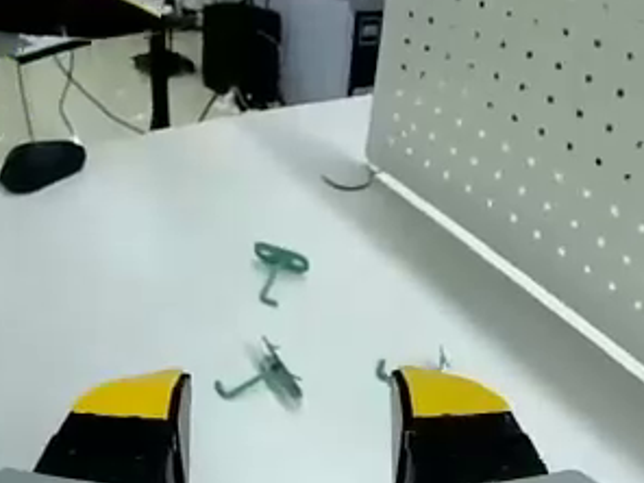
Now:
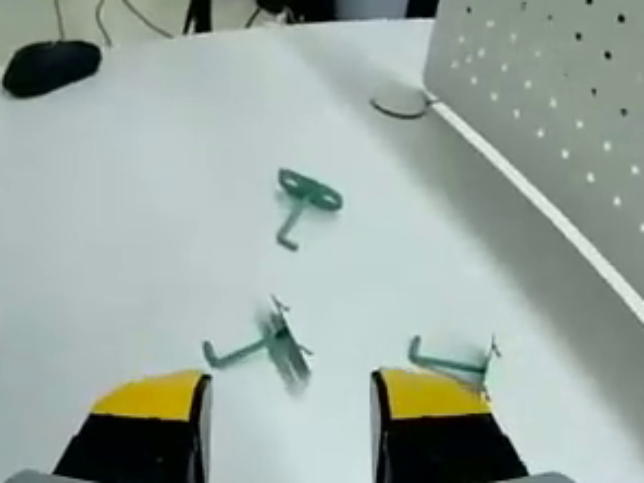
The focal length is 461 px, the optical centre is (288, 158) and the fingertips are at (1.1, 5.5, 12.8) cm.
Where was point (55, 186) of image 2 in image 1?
[66, 271]
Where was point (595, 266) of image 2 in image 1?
[540, 300]
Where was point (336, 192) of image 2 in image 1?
[303, 257]
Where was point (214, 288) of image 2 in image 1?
[208, 338]
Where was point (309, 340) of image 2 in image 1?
[298, 370]
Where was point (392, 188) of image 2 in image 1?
[350, 249]
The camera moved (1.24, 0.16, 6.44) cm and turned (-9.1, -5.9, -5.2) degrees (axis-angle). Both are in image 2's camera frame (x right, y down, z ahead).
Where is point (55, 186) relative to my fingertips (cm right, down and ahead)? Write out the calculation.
Match in image 1: (66, 271)
Lens distortion: too large to triangulate
Depth by eye: about 27.9 cm
Right of the camera: about -15.6 cm
Down from the camera: about 1.8 cm
From the fingertips = (right, down, depth) - fingertips = (-15.6, 1.8, 27.9) - (1.1, 5.5, 12.8) = (-16.7, -3.7, 15.1) cm
Between the fingers? no
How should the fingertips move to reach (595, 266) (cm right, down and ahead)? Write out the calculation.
Match in image 1: (540, 300)
Lens distortion: too large to triangulate
Depth by eye: about 25.8 cm
Right of the camera: about 20.9 cm
Down from the camera: about 7.4 cm
From the fingertips = (right, down, depth) - fingertips = (20.9, 7.4, 25.8) - (1.1, 5.5, 12.8) = (19.8, 1.9, 13.0) cm
Between the fingers? no
